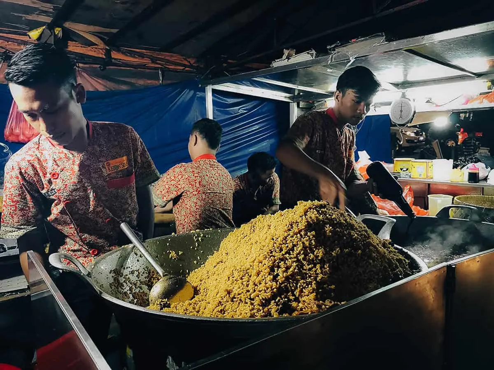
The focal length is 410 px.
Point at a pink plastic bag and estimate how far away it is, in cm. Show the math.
Location: (18, 127)
Edge pixels: (12, 102), (24, 143)
Size in the image = √((24 - 12)² + (143 - 102)²) = 43 px
Real size ≈ 19.7 cm
Depth = focal length × real size / size in the image = 410 × 19.7 / 43 = 187.8 cm
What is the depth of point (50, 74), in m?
1.773
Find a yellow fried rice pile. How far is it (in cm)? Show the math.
Location: (292, 264)
Edge pixels: (151, 306), (390, 245)
Size in the image = √((390 - 151)² + (306 - 245)²) = 247 px
Real size ≈ 70.0 cm
Depth = focal length × real size / size in the image = 410 × 70.0 / 247 = 116.2 cm
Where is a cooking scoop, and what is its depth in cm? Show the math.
Location: (166, 279)
Edge pixels: (120, 224), (182, 301)
Size in the image = √((182 - 120)² + (301 - 224)²) = 99 px
Real size ≈ 28.3 cm
Depth = focal length × real size / size in the image = 410 × 28.3 / 99 = 117.2 cm
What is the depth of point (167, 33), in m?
2.677
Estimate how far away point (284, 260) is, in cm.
115.6
